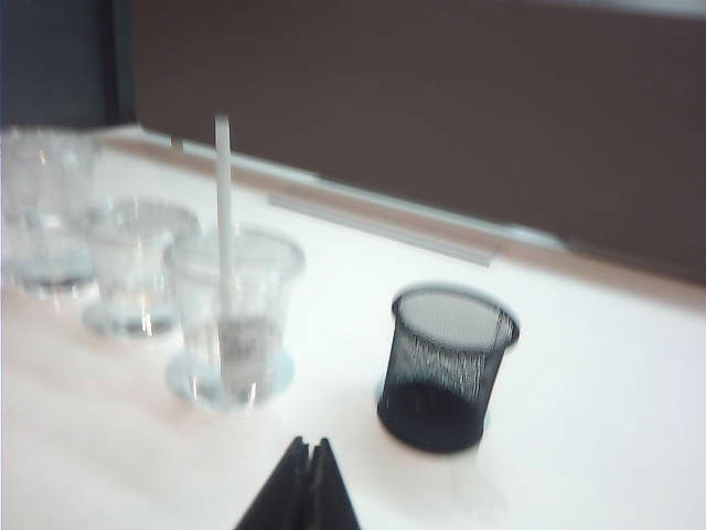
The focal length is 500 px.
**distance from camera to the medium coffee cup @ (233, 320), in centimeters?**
33.3 centimeters

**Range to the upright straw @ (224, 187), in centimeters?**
34.4 centimeters

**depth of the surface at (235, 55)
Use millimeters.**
897 millimeters

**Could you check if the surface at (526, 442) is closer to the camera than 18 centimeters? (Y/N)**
N

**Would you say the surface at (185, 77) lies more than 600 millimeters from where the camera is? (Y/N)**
Y

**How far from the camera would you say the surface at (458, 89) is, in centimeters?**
75.5 centimeters

